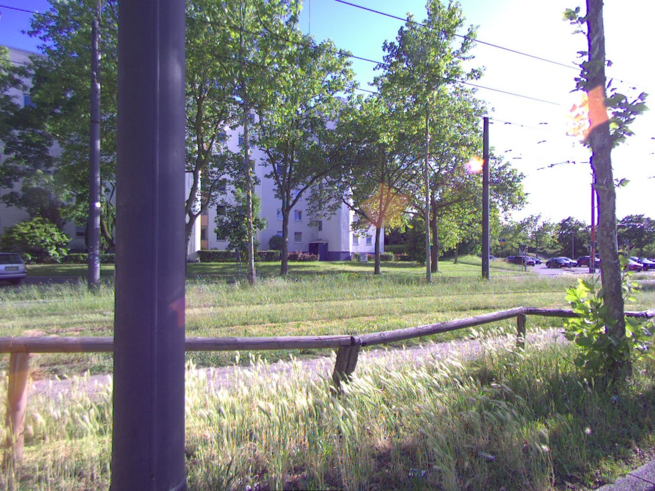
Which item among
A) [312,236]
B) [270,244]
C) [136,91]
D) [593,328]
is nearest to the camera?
[136,91]

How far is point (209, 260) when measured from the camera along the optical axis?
35493 millimetres

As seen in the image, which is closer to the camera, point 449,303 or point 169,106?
point 169,106

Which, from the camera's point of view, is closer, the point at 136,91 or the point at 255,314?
the point at 136,91

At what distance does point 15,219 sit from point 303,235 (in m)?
30.9

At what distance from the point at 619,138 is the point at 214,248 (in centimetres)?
3904

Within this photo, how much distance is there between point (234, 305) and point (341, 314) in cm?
291

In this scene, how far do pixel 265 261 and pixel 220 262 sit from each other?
495 centimetres

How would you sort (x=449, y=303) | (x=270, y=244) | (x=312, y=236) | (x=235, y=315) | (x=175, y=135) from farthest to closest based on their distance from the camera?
(x=312, y=236) → (x=270, y=244) → (x=449, y=303) → (x=235, y=315) → (x=175, y=135)

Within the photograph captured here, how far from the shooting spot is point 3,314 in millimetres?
8225

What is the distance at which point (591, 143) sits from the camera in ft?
14.7

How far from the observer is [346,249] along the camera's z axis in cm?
5262

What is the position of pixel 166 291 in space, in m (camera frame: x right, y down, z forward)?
(-4.47, 1.24, 10.98)

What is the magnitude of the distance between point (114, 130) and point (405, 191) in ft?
119

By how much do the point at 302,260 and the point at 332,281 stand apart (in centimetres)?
2737

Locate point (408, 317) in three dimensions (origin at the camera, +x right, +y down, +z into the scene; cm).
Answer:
(165, 142, 836)

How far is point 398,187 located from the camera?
36.4m

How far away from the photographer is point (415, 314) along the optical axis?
8.79 metres

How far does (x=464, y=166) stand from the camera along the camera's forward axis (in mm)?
27132

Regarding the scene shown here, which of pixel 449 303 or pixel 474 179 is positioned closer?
pixel 449 303

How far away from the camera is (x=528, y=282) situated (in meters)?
18.2

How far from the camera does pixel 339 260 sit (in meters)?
43.4

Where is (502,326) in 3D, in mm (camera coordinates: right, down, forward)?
(3319, 1485, 7824)
